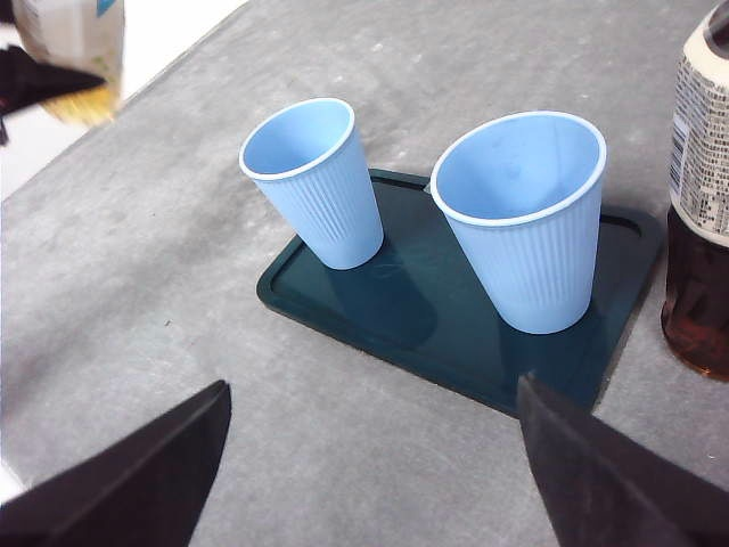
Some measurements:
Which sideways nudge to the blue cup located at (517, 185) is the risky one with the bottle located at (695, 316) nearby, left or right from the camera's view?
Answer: right
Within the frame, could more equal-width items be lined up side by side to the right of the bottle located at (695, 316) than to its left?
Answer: no
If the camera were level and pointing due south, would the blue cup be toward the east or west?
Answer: west
